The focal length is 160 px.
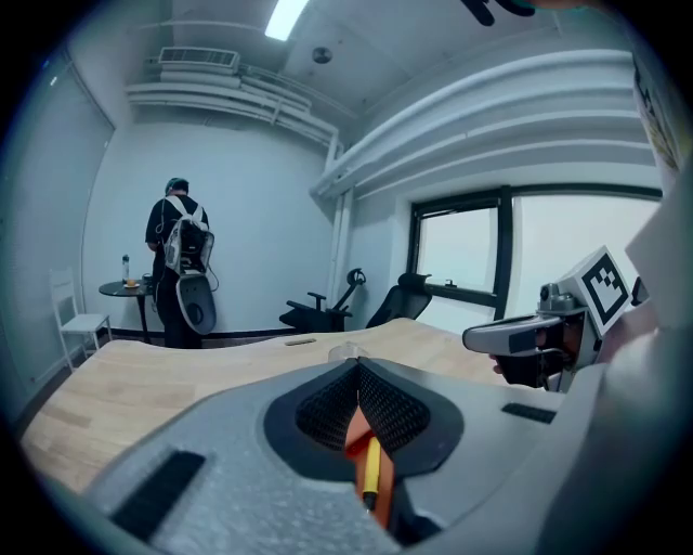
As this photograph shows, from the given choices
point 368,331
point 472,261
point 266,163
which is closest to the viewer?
point 368,331

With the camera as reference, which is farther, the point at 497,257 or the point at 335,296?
the point at 335,296

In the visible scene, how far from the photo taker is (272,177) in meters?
1.728

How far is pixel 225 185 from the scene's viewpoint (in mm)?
1432

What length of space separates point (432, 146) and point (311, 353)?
157.4 cm

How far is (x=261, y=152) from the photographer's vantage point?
159.7 cm

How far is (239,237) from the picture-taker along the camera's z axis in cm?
161.5

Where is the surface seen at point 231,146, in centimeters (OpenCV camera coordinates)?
(-141.7, -155.0, 137.1)

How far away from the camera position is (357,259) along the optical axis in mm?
1943

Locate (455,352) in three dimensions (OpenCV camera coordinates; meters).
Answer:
(0.404, 0.292, 0.544)

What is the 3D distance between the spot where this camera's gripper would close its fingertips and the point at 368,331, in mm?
663

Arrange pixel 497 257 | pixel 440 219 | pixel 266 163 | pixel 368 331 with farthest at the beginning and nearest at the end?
1. pixel 266 163
2. pixel 440 219
3. pixel 497 257
4. pixel 368 331

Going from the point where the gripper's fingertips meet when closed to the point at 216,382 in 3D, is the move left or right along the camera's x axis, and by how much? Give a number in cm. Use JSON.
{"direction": "left", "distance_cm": 31.9}

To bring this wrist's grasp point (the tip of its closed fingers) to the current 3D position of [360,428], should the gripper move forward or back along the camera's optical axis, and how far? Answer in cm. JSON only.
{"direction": "forward", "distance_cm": 6.8}

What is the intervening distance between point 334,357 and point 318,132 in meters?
2.441

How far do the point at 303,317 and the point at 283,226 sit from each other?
3.822ft

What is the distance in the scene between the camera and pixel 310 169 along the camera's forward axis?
1.996 meters

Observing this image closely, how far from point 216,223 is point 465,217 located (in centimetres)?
248.7

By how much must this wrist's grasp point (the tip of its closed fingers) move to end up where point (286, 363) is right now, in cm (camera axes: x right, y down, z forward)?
(-19.0, 18.9, 30.5)

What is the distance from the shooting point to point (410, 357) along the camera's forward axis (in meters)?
0.516

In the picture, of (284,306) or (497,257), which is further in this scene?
(284,306)

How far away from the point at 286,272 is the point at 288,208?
81.0cm

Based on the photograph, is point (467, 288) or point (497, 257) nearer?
point (497, 257)

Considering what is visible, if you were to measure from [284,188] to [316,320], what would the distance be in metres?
1.656

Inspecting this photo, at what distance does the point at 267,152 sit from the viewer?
164.3cm

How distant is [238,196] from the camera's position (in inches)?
60.71

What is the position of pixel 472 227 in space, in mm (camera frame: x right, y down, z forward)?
(1045, -438, 1194)
